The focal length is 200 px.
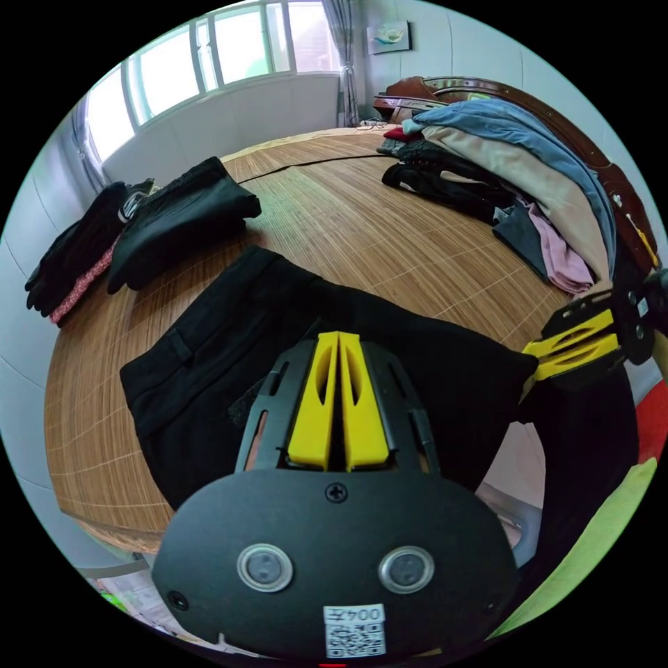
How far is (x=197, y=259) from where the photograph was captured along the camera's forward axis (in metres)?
0.406

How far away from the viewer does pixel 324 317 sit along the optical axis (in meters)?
0.263

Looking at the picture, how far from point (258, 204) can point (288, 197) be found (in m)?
0.173

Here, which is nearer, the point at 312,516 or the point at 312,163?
the point at 312,516

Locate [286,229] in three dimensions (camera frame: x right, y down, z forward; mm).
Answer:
(-119, -269, 425)

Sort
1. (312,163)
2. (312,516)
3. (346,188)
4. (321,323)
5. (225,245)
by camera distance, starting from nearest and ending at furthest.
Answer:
(312,516) → (321,323) → (225,245) → (346,188) → (312,163)

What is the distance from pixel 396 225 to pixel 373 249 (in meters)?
0.122

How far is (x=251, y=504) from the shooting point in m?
0.041

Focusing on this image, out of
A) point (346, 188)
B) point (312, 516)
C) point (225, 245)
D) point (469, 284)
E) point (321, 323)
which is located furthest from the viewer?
point (346, 188)

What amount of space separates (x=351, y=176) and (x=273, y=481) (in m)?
0.841

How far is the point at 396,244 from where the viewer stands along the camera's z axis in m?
0.375

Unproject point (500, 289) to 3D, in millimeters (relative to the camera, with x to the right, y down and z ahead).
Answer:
(339, -103, 311)

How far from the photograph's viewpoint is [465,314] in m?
0.288

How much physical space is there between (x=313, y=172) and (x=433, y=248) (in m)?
0.616

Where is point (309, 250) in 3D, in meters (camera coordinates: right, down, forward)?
(-0.054, -0.185, 0.379)

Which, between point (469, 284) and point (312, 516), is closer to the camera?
point (312, 516)

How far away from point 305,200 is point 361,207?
16.9cm

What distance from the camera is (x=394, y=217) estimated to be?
429mm

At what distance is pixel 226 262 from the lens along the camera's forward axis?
1.271ft

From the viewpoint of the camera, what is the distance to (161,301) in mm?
356

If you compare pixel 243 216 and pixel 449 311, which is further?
pixel 243 216

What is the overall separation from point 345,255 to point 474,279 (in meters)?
0.266

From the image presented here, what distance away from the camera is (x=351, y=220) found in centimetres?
42.4
